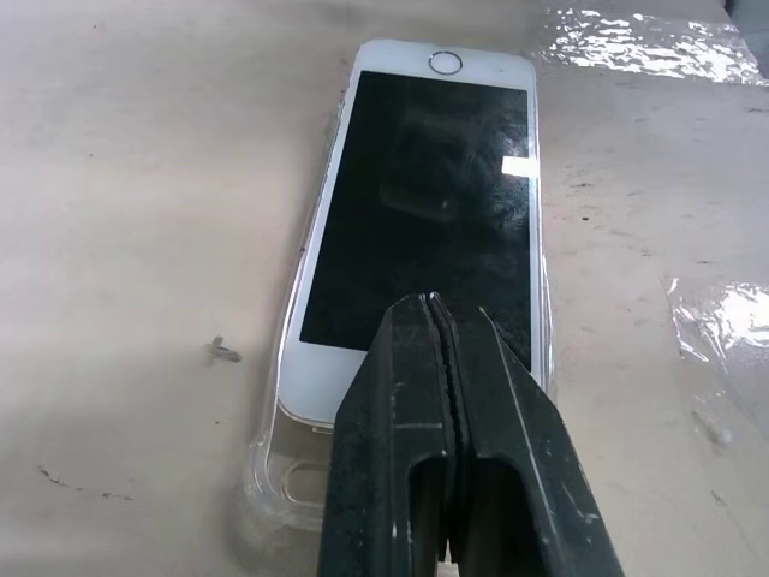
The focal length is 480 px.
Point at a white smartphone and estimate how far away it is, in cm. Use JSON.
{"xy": [391, 239], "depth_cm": 11.1}
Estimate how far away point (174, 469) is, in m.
0.087
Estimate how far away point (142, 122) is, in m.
0.138
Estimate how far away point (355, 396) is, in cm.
7.2
